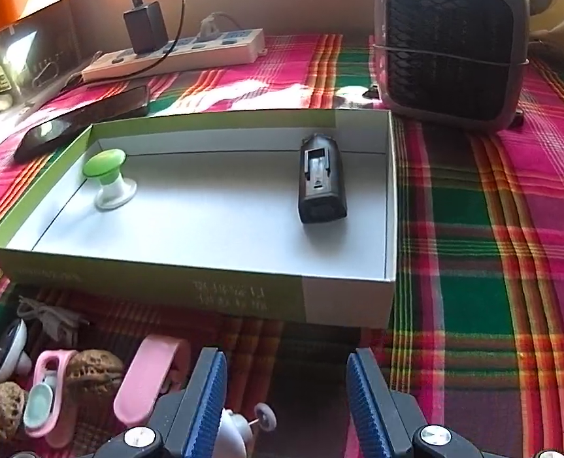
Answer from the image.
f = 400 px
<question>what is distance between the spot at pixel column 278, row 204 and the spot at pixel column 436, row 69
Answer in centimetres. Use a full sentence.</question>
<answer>As the crow flies, the spot at pixel column 278, row 204 to the spot at pixel column 436, row 69 is 15.6 cm.</answer>
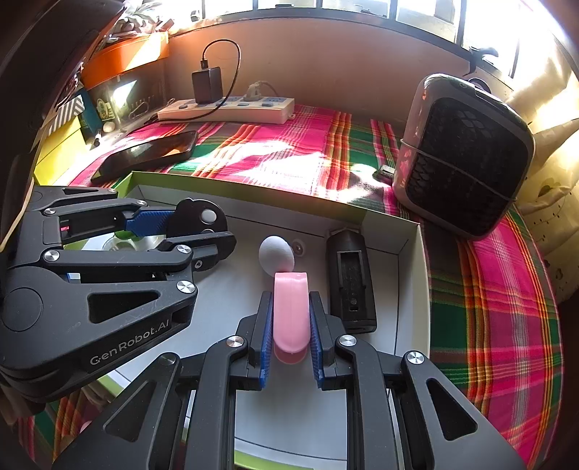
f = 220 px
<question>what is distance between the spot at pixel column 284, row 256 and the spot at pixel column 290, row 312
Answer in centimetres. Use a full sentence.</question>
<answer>As the crow flies, the spot at pixel column 284, row 256 to the spot at pixel column 290, row 312 is 3.6 cm.</answer>
